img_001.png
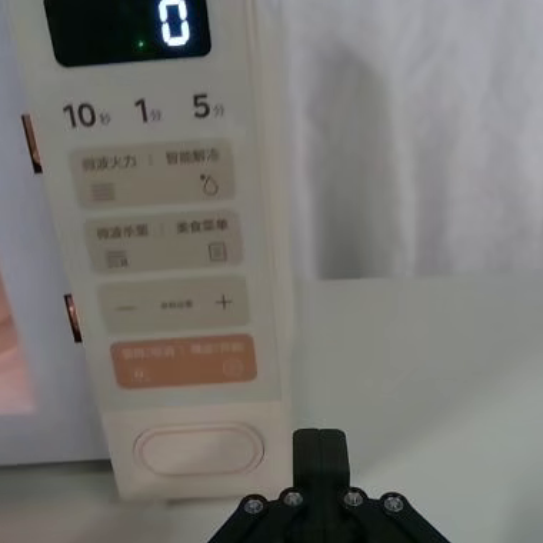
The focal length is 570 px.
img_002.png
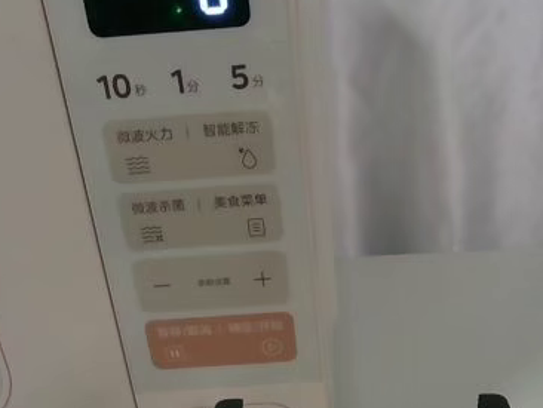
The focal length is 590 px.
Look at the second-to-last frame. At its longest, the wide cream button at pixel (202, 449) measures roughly 5.7 cm.
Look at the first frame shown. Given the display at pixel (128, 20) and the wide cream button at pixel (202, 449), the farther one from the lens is the wide cream button.
